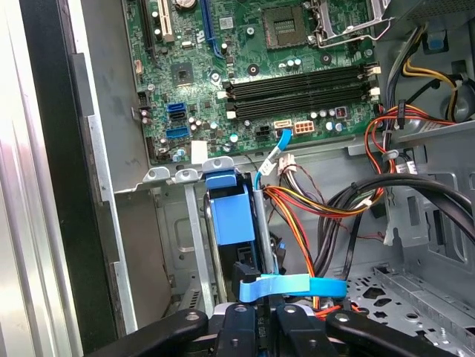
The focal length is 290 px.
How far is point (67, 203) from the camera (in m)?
0.147
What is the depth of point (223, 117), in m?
0.304
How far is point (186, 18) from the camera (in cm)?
30.4
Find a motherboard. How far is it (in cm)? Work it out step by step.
Position in the image: (231, 72)
Opposite edges: (136, 83), (376, 69)
Span in pixels = sqrt((376 - 136)**2 + (83 - 69)**2) = 240 px
Physical span ~ 24.3 cm
Depth = focal length * physical span / span in pixels = 290 * 24.3 / 240 = 29.4 cm
